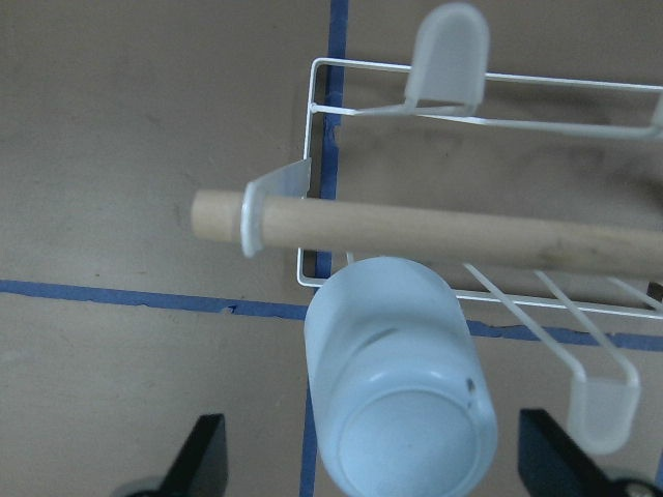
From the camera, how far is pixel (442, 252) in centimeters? 12.1 centimeters
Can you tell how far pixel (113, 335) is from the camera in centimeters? 32.3 centimeters
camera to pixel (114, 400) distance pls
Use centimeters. 33.3 centimeters
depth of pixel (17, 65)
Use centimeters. 29.0 centimeters
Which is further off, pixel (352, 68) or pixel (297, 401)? pixel (297, 401)
